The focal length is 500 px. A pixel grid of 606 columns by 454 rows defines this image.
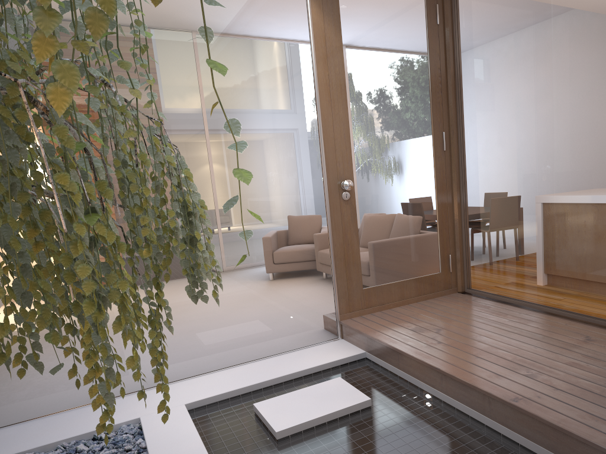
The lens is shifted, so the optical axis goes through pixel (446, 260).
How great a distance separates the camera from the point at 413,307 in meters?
3.86

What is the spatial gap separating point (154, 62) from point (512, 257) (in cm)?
259

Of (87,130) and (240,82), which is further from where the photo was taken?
(240,82)

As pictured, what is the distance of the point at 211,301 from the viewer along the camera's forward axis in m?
3.11

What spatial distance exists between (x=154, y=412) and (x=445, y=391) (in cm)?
156

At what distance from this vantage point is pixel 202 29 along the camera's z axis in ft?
2.32

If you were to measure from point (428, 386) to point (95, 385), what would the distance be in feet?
6.20

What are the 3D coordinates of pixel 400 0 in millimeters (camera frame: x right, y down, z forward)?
(-349, -1900, 3636)

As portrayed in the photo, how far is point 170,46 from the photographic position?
9.30 ft

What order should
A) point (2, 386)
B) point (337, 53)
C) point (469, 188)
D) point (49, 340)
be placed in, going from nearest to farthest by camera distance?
point (49, 340)
point (2, 386)
point (337, 53)
point (469, 188)

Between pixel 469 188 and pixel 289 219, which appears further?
pixel 469 188

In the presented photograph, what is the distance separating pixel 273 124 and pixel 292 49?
1.65 feet

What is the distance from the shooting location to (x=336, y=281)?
357cm

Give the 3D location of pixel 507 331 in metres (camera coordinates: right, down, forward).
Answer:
(0.41, 0.45, 3.11)

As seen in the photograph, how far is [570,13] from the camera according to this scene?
2.98 meters

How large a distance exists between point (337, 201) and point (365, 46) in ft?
3.65

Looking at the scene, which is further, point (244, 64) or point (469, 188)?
point (469, 188)

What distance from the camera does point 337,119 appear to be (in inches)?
136

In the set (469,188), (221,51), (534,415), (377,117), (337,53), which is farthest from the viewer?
(469,188)

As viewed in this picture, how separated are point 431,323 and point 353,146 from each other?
4.53 ft

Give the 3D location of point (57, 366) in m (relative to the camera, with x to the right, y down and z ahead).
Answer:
(-0.82, 0.23, 1.07)

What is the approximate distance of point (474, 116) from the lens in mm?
3824

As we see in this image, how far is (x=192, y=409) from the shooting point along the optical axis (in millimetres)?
2754
